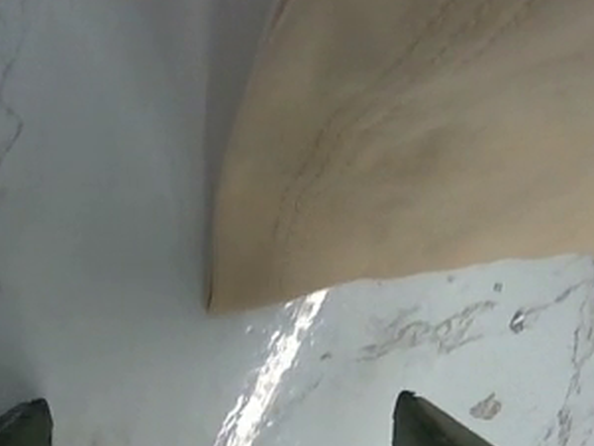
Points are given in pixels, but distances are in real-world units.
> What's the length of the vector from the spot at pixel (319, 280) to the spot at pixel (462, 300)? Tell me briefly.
Straight line: 4.4 cm.
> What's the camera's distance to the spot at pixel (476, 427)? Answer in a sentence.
It's about 21.1 cm away.
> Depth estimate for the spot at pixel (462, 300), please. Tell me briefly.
Roughly 19.4 cm.
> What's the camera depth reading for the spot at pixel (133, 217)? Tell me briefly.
Somewhere near 14.4 cm.
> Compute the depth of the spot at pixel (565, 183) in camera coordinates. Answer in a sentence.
The spot at pixel (565, 183) sits about 16.1 cm away.
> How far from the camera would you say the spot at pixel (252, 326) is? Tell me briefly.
Around 16.4 cm.
